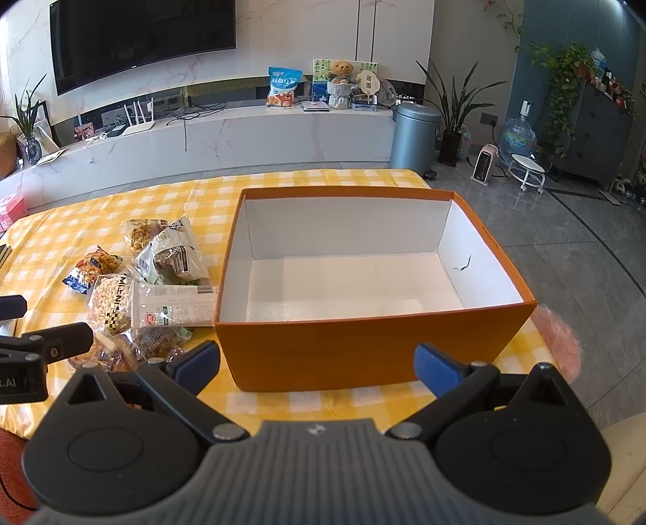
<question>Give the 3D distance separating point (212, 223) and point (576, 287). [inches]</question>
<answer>Approx. 56.6 inches.</answer>
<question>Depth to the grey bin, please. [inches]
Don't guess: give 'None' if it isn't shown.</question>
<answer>Approx. 54.5 inches.</answer>
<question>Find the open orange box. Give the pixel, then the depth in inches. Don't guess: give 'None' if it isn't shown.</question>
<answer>(363, 347), 9.3 inches</answer>
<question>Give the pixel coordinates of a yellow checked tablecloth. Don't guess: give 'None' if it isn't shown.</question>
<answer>(101, 210)</answer>
